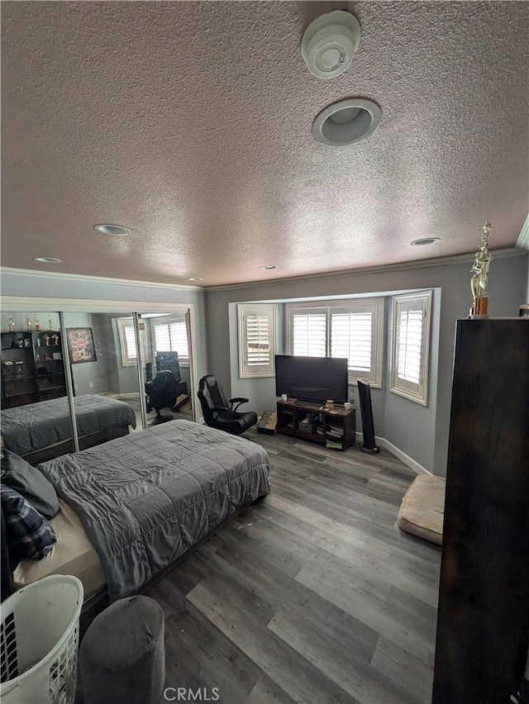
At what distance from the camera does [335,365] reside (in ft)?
13.6

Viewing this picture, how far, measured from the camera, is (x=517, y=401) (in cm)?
96

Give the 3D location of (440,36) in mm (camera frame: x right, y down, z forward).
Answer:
(365, -655, 566)

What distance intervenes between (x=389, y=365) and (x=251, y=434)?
2477 mm

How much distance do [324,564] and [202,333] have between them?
388cm

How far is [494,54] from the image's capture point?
2.01ft

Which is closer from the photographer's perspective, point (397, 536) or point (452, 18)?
point (452, 18)

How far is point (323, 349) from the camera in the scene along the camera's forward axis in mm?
4609

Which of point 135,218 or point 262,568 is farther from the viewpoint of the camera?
point 262,568

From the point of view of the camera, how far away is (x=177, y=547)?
2.05 metres

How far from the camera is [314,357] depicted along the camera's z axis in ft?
14.2

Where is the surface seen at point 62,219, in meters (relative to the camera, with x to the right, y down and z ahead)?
(-1.14, -0.75, 1.55)

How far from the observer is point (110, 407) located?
3.97 m

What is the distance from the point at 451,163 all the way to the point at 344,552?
265 centimetres

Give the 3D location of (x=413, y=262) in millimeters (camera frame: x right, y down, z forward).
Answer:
(1649, -991, 3016)

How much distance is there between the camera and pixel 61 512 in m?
1.97

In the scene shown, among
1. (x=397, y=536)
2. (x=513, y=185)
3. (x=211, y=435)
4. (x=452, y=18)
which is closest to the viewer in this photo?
(x=452, y=18)

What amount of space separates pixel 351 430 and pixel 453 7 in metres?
4.19

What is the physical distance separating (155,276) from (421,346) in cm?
345

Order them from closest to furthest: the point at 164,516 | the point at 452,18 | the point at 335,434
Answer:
the point at 452,18
the point at 164,516
the point at 335,434

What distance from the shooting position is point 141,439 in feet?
10.3

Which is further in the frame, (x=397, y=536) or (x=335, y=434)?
(x=335, y=434)

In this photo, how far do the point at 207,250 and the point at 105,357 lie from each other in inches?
105
